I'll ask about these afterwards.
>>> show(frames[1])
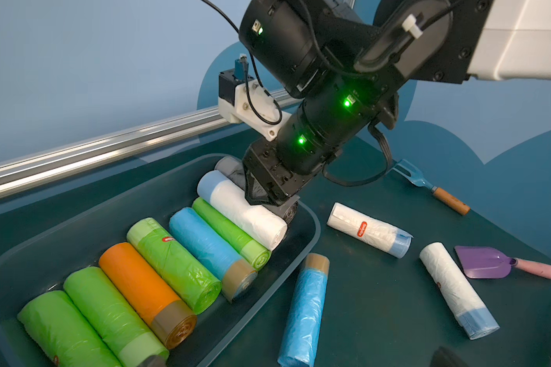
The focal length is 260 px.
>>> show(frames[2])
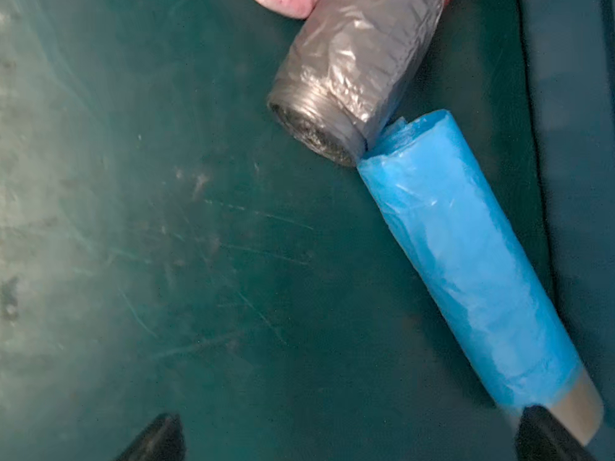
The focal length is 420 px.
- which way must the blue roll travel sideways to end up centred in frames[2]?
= left
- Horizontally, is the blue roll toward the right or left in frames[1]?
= left
